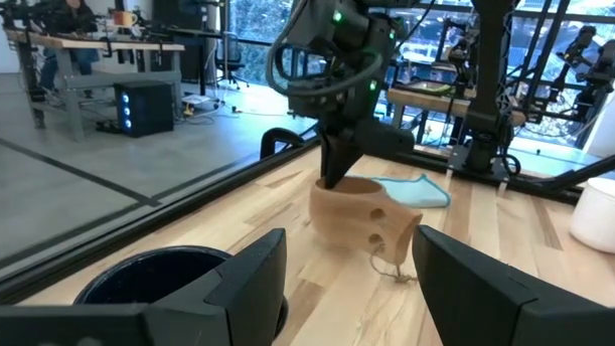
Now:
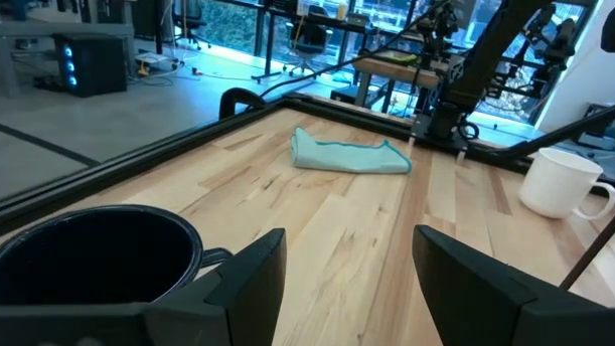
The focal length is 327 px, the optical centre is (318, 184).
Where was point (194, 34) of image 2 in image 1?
[234, 75]
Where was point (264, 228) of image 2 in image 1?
[306, 265]
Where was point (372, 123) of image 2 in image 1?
[409, 156]
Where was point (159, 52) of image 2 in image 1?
[202, 94]
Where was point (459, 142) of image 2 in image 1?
[499, 173]
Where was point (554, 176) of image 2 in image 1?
[606, 208]
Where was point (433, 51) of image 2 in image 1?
[466, 80]
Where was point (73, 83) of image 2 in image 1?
[128, 126]
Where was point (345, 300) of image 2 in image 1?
[389, 339]
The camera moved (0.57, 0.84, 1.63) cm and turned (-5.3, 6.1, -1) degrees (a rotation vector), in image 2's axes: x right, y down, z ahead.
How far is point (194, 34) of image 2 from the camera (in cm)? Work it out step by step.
In image 1: (234, 75)
Lens distortion: small
Corrected for the turn = (234, 75) rotated by (5.3, -6.1, 1) degrees = (194, 34)
Disparity in x = 194 - 194 = 0 px, too small to triangulate
Estimated depth ≈ 468.7 cm
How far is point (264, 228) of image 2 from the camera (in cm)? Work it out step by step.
In image 1: (306, 265)
Lens distortion: small
Corrected for the turn = (306, 265) rotated by (5.3, -6.1, 1) degrees = (270, 234)
Disparity in x = 270 - 264 = 6 px, too small to triangulate
Estimated depth ≈ 36.9 cm
